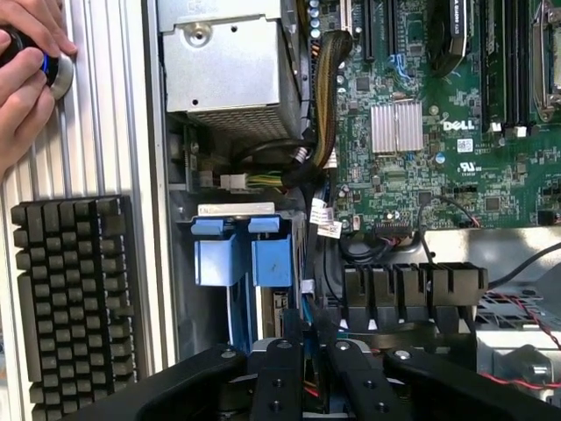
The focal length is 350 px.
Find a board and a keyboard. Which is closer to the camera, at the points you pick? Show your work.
Board: pixel (500, 177), depth ≈ 30.5 cm
Keyboard: pixel (81, 316), depth ≈ 35.3 cm
Comparison: 30.5 < 35.3
Closer: board
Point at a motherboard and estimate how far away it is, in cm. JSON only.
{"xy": [444, 114], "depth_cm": 30.8}
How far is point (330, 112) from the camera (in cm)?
24.5
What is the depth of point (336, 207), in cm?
32.5
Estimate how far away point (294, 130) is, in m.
0.265
